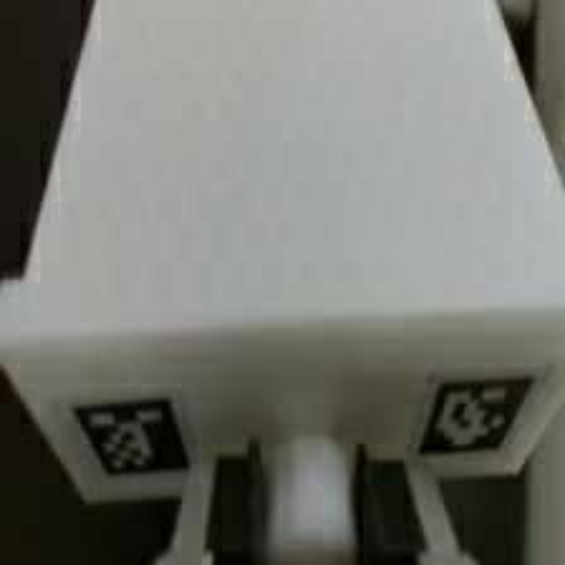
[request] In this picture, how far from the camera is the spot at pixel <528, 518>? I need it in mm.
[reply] 125 mm
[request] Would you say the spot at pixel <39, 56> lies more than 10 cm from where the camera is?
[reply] Yes
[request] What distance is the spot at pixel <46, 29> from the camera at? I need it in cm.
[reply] 20.6 cm
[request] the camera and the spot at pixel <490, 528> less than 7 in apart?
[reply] Yes
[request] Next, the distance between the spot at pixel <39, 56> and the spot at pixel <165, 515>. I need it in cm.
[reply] 15.2 cm
